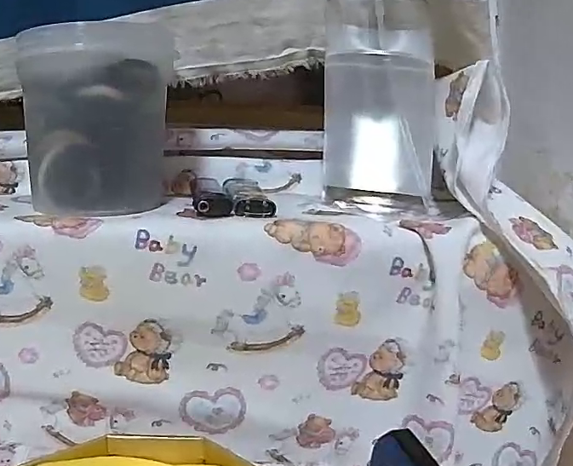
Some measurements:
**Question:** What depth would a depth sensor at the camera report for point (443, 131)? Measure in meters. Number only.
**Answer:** 0.320

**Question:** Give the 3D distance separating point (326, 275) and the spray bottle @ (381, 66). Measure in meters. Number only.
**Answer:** 0.136

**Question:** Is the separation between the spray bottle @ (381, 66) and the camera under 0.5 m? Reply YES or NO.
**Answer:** YES

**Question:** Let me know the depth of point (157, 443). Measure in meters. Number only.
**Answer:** 0.240

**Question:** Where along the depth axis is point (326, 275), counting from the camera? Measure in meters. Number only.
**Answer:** 0.269

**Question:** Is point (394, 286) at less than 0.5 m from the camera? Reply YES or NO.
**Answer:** YES

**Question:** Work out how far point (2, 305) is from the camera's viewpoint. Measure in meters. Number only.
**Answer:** 0.245

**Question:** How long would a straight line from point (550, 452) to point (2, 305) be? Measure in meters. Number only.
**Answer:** 0.346

